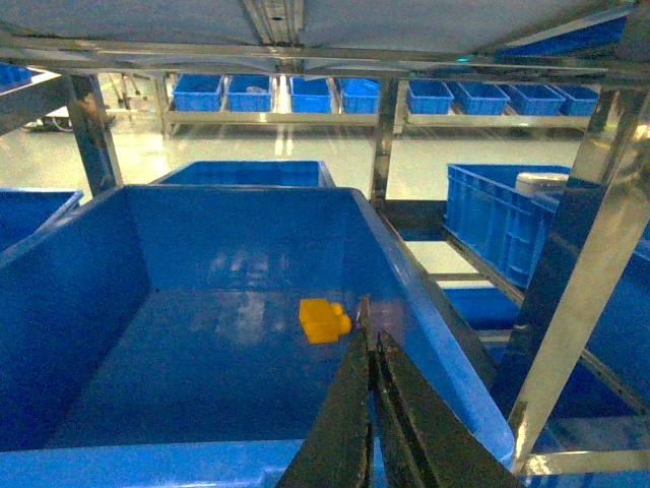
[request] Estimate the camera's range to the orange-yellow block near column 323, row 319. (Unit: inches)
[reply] 21.1in
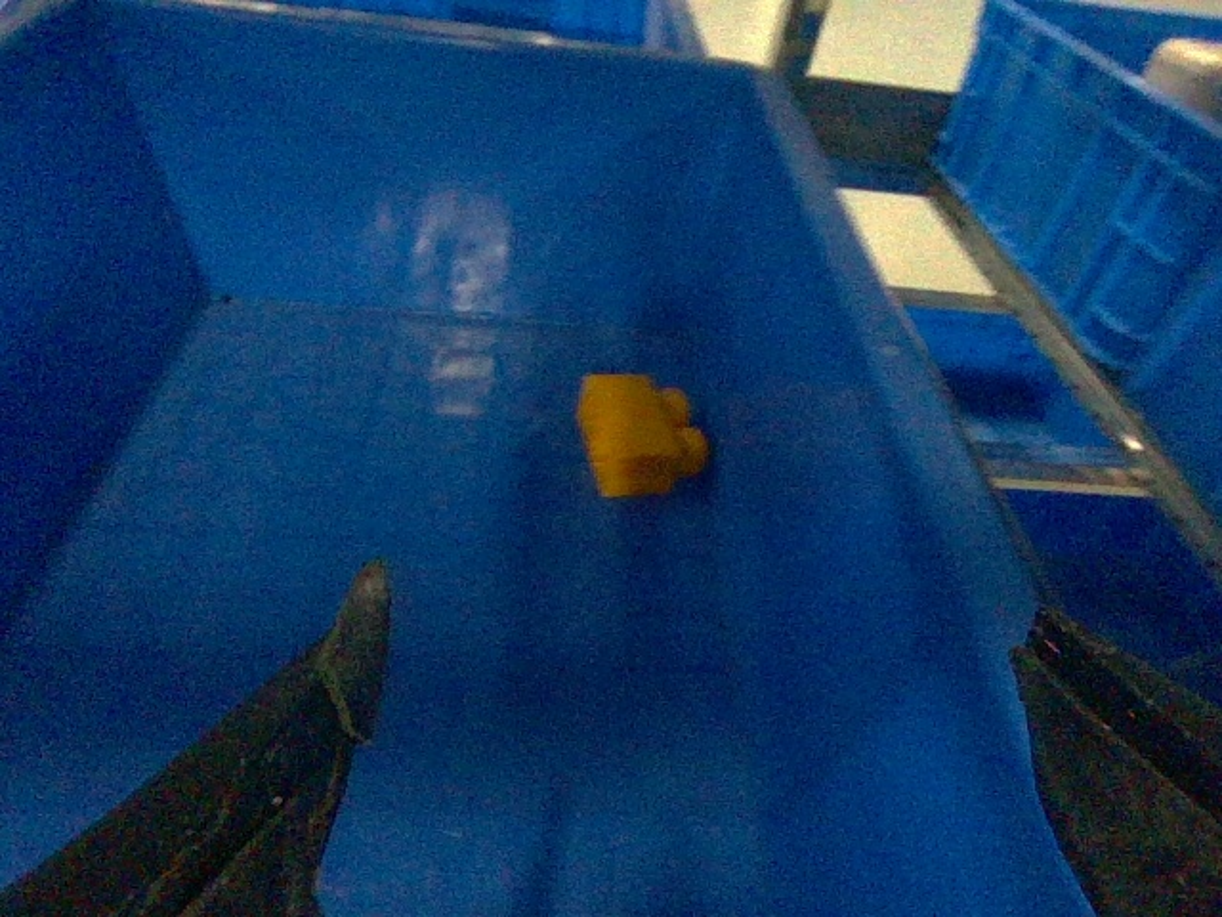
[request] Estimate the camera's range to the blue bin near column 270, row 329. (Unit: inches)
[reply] 18.4in
